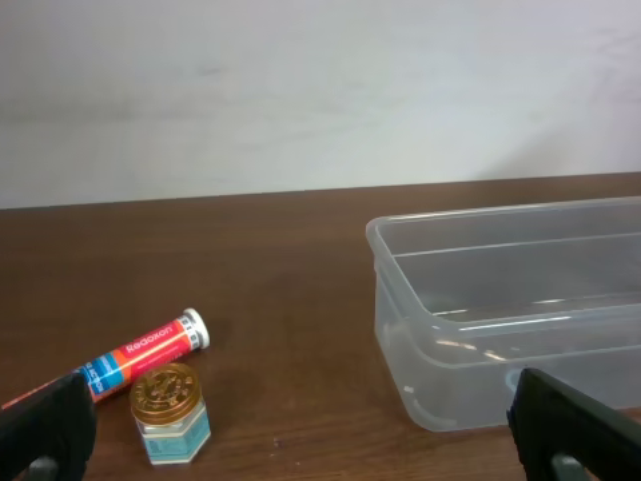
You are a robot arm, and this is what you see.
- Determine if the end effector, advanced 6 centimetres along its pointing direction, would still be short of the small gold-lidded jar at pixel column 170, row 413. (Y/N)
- Y
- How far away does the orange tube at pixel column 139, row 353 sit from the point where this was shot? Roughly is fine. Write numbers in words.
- thirty-one centimetres
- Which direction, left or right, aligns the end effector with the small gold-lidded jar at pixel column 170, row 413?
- left
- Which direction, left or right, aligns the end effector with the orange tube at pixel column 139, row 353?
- left
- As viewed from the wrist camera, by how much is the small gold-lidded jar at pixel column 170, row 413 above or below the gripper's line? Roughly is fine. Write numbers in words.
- down twelve centimetres
